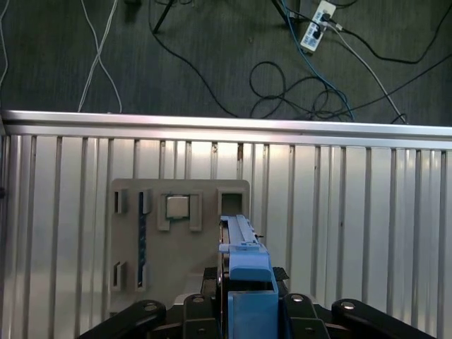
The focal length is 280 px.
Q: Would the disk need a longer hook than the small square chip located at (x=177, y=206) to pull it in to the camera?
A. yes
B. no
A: B
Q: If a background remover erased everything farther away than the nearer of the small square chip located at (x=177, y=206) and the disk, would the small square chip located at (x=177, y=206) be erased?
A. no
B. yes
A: B
